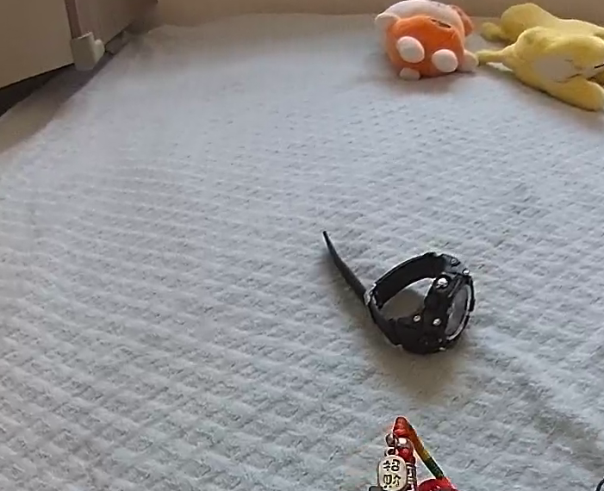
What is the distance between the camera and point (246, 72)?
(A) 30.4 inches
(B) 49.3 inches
A
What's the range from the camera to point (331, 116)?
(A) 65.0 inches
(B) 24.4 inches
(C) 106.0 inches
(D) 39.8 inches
B
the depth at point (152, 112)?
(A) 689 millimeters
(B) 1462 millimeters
A
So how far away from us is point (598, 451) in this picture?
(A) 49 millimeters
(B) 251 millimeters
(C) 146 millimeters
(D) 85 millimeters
B
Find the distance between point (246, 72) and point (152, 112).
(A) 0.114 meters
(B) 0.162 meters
B
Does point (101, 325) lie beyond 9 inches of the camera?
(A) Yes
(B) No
A
